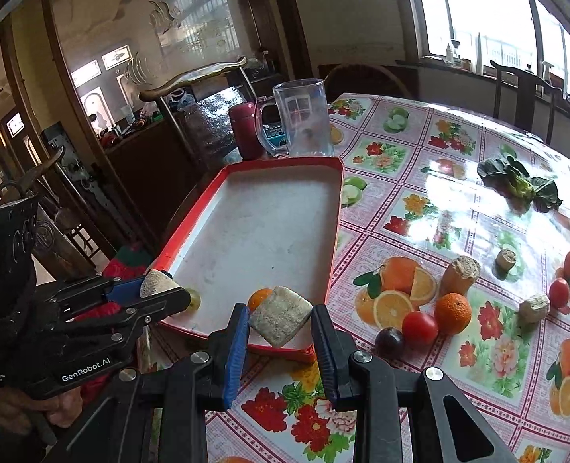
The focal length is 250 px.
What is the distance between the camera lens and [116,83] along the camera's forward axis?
3262 mm

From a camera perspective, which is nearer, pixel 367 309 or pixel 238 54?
pixel 367 309

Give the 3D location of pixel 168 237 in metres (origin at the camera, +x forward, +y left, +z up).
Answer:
(0.411, 0.211, -0.009)

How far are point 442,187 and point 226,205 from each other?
1.107ft

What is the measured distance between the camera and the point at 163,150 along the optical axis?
1.036m

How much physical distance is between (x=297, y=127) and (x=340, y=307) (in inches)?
11.12

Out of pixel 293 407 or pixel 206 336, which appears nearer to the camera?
pixel 293 407

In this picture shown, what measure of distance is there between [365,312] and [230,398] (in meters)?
0.172

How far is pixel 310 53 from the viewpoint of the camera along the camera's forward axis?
5.049ft

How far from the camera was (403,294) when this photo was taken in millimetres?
213

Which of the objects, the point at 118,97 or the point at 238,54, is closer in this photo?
the point at 238,54

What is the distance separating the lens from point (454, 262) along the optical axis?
0.639 ft

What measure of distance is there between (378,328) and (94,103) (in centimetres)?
541.6

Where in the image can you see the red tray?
(336, 212)

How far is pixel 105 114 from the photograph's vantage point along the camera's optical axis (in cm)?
342.9

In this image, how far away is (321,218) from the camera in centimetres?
31.2

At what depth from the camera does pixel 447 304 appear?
165 mm

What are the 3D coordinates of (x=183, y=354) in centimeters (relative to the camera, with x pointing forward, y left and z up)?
(20.7, 10.1, -12.2)
